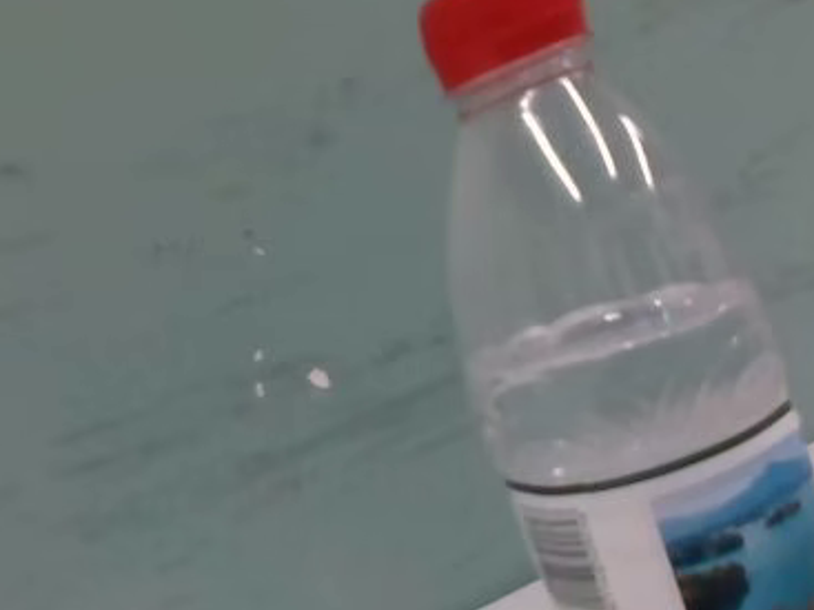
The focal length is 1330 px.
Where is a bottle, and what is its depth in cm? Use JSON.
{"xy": [624, 369], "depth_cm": 26.1}
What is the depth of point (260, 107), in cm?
54.0
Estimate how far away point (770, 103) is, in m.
0.640
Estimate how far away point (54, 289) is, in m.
0.514
